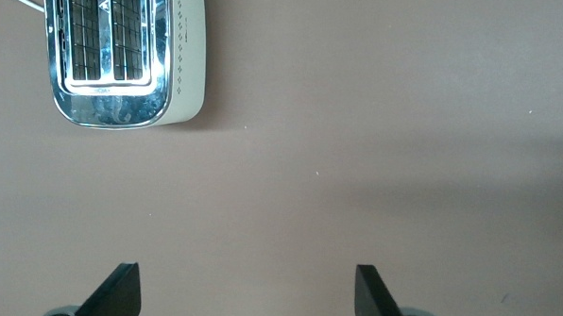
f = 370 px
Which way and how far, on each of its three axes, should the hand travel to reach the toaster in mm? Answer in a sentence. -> You'd move 175 millimeters to the left, 195 millimeters up and 321 millimeters forward.
